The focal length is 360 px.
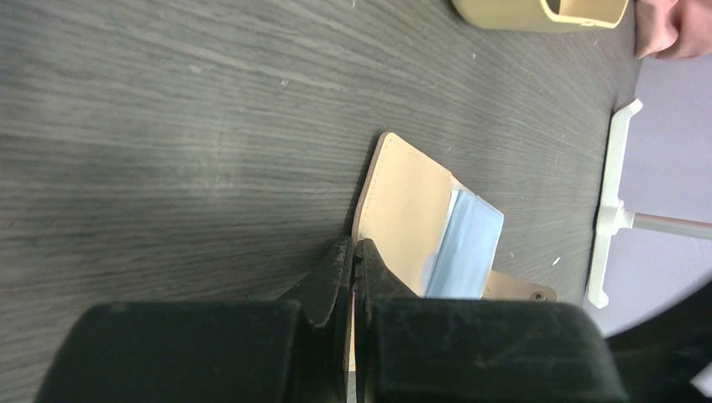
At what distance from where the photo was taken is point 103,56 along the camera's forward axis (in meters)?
0.08

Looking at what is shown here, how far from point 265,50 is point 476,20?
4.39 inches

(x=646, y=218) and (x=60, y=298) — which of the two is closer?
(x=60, y=298)

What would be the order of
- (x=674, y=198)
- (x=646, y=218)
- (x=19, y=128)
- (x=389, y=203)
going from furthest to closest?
(x=674, y=198) > (x=646, y=218) > (x=389, y=203) > (x=19, y=128)

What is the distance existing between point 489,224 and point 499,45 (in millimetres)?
110

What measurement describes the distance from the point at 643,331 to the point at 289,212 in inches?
6.36

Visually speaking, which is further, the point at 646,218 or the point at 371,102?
the point at 646,218

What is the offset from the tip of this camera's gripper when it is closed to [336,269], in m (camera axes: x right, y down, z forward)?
(-0.003, 0.001, -0.044)

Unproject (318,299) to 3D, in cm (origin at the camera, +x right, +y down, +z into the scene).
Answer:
(-0.8, 2.2, 8.3)

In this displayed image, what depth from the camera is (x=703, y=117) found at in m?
0.57

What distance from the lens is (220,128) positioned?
100 millimetres

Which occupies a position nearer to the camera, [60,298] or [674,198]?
[60,298]

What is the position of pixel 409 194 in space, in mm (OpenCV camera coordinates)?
(25, -5, 168)

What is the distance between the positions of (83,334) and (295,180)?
0.09 meters

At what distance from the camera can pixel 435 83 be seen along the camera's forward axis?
0.551ft

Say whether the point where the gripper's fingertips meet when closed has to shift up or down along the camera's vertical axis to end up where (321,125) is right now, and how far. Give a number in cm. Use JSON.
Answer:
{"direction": "up", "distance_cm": 4.5}

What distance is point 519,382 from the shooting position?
0.099 ft

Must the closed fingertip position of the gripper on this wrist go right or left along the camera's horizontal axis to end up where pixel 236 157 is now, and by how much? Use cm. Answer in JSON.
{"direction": "left", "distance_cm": 3.2}

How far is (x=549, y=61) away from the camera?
10.74 inches

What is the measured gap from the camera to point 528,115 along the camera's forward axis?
26.3cm

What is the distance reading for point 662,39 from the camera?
0.52m

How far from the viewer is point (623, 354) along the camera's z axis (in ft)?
0.50

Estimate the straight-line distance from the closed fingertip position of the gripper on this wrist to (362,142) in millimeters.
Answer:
43

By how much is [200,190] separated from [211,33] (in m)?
0.04

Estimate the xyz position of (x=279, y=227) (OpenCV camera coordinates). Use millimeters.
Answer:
(-25, 8, 122)

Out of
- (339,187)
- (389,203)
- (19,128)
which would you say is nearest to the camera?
(19,128)

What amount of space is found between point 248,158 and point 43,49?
50 millimetres
